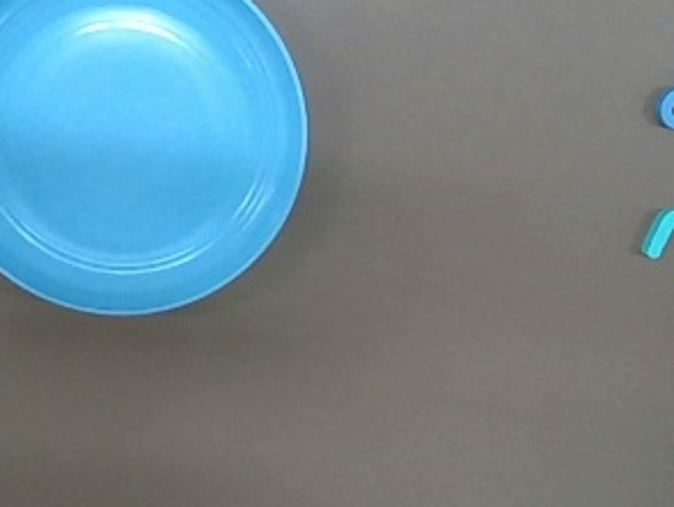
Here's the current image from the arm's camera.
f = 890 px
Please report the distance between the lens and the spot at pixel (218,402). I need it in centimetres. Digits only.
53.9
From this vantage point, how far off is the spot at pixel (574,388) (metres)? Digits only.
0.587
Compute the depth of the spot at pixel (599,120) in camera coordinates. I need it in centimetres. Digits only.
53.8
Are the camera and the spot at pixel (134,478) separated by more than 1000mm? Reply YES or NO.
NO
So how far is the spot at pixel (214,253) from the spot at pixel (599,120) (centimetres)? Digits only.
24.0
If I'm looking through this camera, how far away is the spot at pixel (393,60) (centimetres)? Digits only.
50.1
